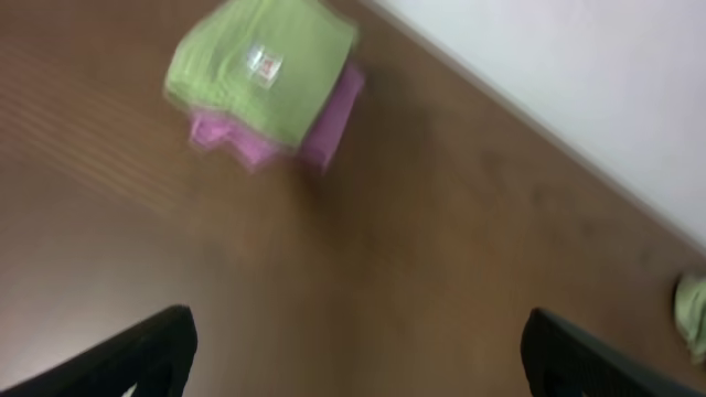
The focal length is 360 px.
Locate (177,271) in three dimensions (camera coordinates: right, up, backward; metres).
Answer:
(-0.163, -0.066, -0.324)

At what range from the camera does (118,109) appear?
1.071ft

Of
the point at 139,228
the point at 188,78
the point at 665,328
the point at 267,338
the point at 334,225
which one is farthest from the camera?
the point at 665,328

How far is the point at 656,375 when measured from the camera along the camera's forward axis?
6.0cm

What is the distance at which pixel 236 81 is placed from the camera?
30.5cm

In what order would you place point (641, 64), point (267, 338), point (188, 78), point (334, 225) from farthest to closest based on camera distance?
point (641, 64)
point (334, 225)
point (267, 338)
point (188, 78)

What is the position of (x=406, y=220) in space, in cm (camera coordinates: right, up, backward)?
(5.9, -2.4, -42.2)

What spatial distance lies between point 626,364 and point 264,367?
33.4cm

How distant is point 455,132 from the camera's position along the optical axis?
0.469 m

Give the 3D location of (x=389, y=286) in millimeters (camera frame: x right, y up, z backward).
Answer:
(38, -97, -401)

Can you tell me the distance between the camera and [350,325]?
37.7 centimetres

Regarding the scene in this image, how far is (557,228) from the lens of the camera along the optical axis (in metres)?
0.513

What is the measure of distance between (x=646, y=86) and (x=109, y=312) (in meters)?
0.627

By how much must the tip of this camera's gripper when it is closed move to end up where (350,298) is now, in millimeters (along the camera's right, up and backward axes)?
(-5, -72, -287)

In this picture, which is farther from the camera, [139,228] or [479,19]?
[479,19]

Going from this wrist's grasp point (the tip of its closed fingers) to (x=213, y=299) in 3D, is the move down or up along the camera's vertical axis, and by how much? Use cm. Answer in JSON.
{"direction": "down", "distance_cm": 6.0}

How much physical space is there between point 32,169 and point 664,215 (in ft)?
2.855

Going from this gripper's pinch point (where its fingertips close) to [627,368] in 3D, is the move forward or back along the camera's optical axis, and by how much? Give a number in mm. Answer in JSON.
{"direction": "back", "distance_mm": 34}

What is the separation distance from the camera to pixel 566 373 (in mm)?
76

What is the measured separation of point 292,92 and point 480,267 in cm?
30.9

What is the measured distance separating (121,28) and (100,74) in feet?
0.168

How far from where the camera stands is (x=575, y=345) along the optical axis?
72 millimetres

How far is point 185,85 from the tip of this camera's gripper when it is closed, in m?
0.266

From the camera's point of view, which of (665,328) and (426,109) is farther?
(665,328)

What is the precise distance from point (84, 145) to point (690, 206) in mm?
835

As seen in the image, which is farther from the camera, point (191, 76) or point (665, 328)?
point (665, 328)

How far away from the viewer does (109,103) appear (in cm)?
32.4
